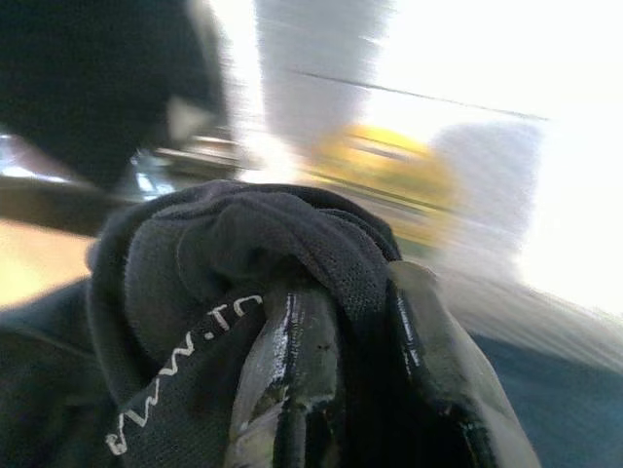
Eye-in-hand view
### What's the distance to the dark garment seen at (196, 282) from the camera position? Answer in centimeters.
Looking through the camera, the dark garment seen at (196, 282) is about 10.2 centimeters away.

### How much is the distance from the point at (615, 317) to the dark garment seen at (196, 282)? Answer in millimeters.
From the point at (615, 317) to the dark garment seen at (196, 282) it is 248 millimeters.

